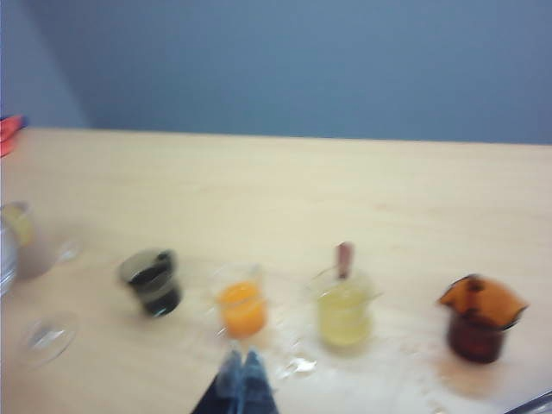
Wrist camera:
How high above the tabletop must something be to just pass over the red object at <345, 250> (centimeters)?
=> The top of the red object at <345, 250> is 4.5 cm above the tabletop.
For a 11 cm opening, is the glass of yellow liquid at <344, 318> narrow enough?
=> yes
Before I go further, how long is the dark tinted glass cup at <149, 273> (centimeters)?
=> At full length, the dark tinted glass cup at <149, 273> measures close to 7.9 cm.
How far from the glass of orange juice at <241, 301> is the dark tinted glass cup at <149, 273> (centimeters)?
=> The 3D distance between the dark tinted glass cup at <149, 273> and the glass of orange juice at <241, 301> comes to 12.4 cm.
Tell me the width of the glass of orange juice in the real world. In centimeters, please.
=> To grasp the glass of orange juice, the gripper must open about 5.0 cm.
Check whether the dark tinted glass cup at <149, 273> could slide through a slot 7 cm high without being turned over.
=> yes
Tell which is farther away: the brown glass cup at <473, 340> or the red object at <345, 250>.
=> Between the brown glass cup at <473, 340> and the red object at <345, 250>, the greater distance from the camera belongs to the red object.
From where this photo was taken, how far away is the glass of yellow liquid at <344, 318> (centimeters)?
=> From the lens, the glass of yellow liquid at <344, 318> is about 39.1 cm away.
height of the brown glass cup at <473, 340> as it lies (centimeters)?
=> In this pose, the height of the brown glass cup at <473, 340> is 5.4 cm.
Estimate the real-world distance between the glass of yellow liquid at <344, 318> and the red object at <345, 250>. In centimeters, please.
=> Straight-line distance, the glass of yellow liquid at <344, 318> to the red object at <345, 250>: 8.3 cm.
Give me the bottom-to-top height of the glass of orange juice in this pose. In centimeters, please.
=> In this pose, the height of the glass of orange juice is 4.2 cm.
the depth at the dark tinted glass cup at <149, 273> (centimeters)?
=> Along the camera's viewing axis, the dark tinted glass cup at <149, 273> is 46.4 cm out.
